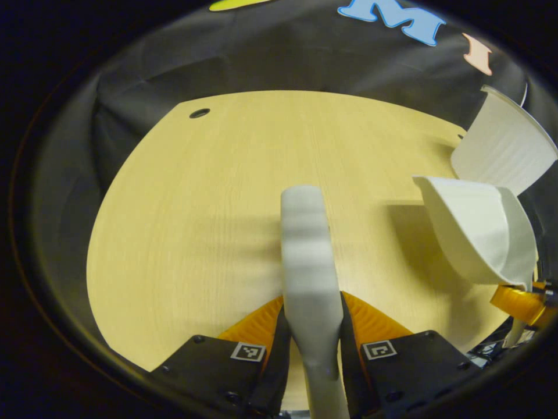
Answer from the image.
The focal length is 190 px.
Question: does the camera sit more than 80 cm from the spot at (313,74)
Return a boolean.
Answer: false

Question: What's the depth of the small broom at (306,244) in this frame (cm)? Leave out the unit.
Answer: 12.5

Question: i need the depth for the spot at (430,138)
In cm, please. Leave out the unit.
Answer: 33.1

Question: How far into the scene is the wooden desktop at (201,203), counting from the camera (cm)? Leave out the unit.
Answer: 26.5

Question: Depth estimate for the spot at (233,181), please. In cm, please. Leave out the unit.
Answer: 28.3

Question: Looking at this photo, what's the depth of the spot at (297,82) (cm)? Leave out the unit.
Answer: 40.2

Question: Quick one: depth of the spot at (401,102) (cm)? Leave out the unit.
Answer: 40.1

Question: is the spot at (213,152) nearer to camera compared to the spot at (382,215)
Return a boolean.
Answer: false

